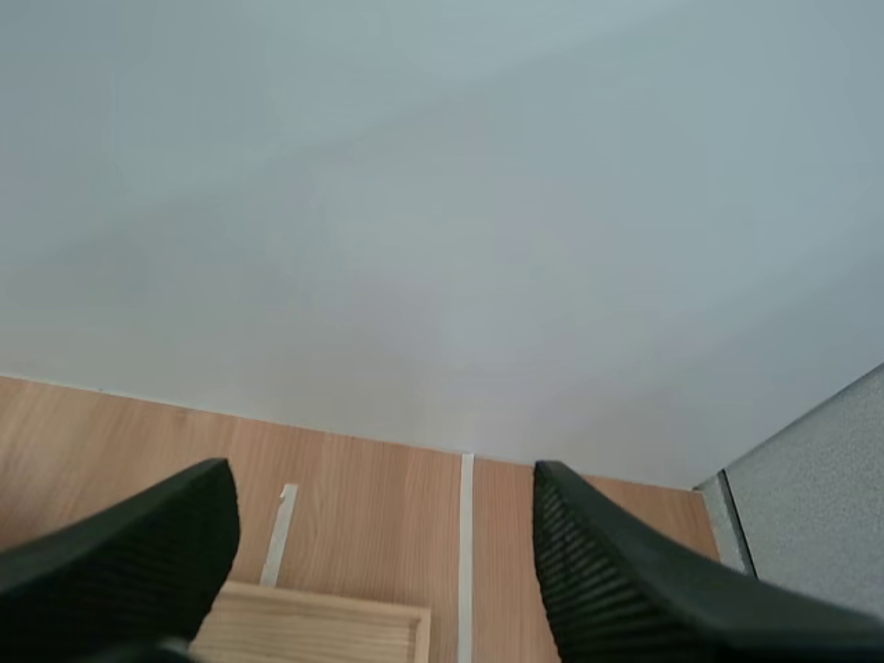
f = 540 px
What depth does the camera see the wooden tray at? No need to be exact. Looks like 40 cm.
